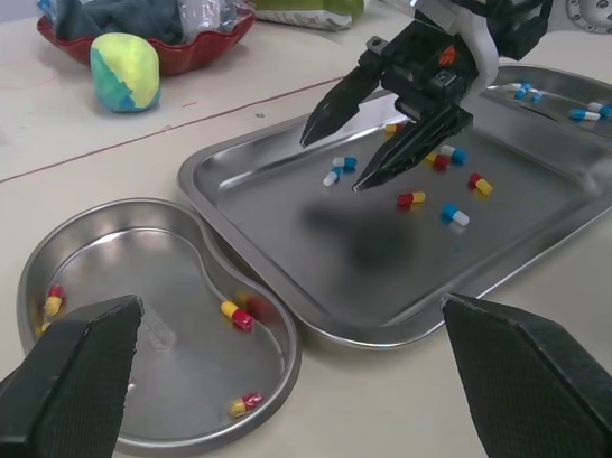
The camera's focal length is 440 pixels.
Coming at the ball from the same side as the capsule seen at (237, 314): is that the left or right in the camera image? right
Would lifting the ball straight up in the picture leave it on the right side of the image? no
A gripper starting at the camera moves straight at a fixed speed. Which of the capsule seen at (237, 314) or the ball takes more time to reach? the ball
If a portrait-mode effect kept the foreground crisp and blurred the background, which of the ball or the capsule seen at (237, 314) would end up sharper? the capsule
